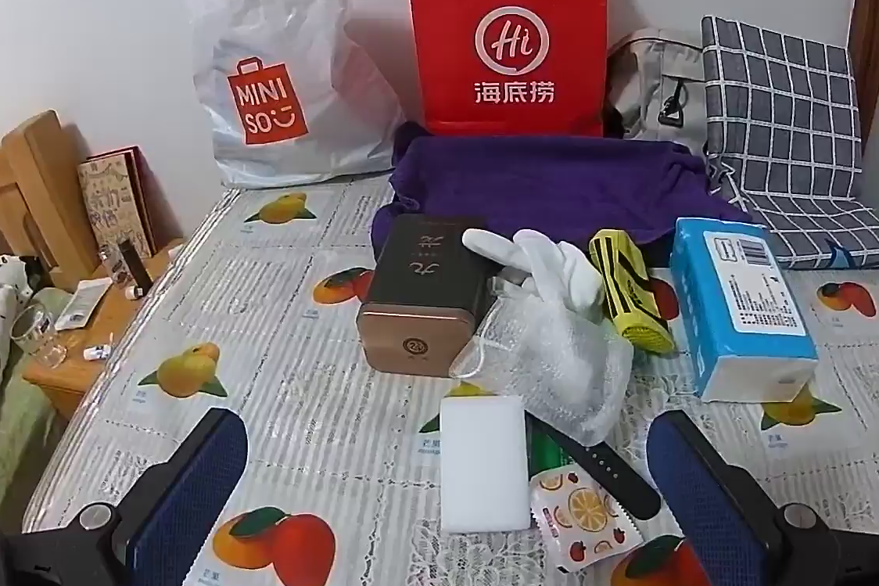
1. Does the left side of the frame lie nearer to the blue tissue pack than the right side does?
no
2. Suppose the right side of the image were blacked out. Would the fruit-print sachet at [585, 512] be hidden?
yes
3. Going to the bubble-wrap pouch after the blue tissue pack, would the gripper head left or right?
left
